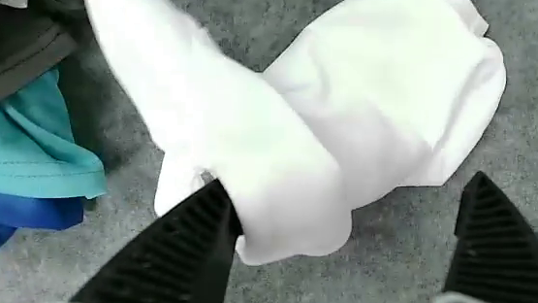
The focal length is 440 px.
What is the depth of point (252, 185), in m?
0.123
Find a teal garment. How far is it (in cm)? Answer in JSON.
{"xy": [28, 153], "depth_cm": 21.6}
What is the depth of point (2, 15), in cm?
23.2
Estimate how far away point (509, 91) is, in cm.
29.2
